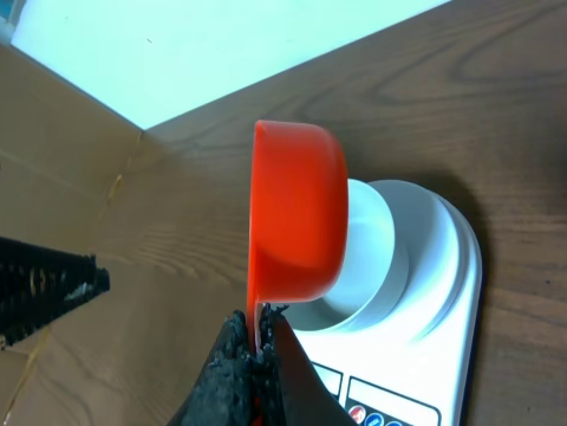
To fit around the orange scoop, the fingers should spread 0.9 inches.
The longest side of the orange scoop is approximately 1.9 inches.
Judging by eye, the white scale is 10.4 inches from the camera.
